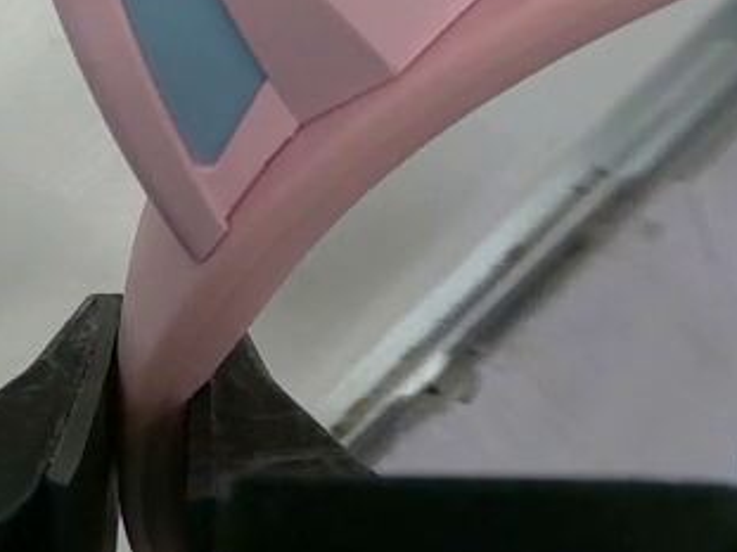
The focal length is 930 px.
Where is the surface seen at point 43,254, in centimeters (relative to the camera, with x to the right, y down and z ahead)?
(-10.7, -0.7, 29.7)

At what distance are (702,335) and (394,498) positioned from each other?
0.413 m

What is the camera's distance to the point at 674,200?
398 mm

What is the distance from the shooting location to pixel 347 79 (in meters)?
0.080

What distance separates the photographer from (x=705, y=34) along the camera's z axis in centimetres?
38.3

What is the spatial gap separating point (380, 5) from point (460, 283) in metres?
0.296

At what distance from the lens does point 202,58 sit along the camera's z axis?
0.251 ft

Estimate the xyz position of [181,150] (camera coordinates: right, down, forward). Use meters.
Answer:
(-0.017, -0.011, 0.082)

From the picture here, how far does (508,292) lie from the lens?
0.378 m

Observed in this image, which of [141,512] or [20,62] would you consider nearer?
[141,512]

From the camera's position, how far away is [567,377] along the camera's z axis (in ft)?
1.315

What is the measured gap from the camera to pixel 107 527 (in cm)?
11.1

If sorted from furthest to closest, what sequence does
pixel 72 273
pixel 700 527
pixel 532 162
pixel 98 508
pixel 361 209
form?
pixel 532 162 > pixel 361 209 > pixel 72 273 > pixel 98 508 > pixel 700 527

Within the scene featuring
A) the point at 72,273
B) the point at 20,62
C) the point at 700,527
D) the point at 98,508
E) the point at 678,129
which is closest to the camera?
the point at 700,527

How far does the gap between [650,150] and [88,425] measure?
0.331 m

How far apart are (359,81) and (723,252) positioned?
367 millimetres

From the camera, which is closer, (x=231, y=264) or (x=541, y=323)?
(x=231, y=264)

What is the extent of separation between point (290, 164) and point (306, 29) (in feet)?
0.046

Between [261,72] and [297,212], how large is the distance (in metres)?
0.014

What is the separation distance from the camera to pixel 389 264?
1.157 ft

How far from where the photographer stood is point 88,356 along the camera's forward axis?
111mm

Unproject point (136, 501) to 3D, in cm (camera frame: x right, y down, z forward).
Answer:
(-2.8, 2.8, 11.2)

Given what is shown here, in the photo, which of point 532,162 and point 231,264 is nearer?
point 231,264
